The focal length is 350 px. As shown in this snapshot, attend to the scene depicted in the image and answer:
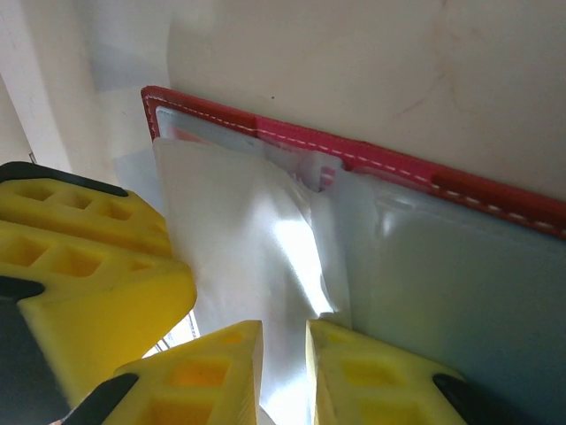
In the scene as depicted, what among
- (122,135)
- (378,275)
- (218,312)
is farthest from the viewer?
(122,135)

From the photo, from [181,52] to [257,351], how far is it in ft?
0.279

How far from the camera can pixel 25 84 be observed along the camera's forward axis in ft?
1.168

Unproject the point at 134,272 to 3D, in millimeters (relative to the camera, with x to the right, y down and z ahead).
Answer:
(-39, 16, 92)

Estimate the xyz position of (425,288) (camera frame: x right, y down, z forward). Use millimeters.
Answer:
(26, 14, 62)

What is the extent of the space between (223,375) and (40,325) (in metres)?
0.040

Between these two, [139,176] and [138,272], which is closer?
[138,272]

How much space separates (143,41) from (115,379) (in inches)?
4.14

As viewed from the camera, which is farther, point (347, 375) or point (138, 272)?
point (138, 272)

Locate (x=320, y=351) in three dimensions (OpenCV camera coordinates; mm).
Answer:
(8, 29, 73)

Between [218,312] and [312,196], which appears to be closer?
[312,196]

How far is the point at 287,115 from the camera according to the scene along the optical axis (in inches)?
3.02

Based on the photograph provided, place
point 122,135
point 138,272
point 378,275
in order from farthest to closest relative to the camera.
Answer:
1. point 122,135
2. point 138,272
3. point 378,275

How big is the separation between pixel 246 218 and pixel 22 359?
0.060 metres

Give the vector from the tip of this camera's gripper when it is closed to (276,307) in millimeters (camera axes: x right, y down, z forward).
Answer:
(-3, -6, 6)

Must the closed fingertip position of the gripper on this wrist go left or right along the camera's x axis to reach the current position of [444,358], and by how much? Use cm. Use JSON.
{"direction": "right", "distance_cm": 3.0}

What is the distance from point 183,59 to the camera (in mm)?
101

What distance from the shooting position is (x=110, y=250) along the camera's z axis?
9.5 centimetres

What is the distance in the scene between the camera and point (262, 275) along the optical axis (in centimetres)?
9.9

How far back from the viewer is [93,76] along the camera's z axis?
0.172 meters

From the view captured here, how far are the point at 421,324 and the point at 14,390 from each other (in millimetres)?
92

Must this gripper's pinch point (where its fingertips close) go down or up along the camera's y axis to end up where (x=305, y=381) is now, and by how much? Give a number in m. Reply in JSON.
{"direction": "down", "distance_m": 0.018}

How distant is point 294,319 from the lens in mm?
97

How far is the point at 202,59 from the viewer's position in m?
0.094

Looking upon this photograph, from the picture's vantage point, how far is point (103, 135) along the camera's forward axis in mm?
197

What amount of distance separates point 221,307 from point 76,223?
0.053 metres

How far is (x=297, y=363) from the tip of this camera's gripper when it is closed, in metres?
0.017
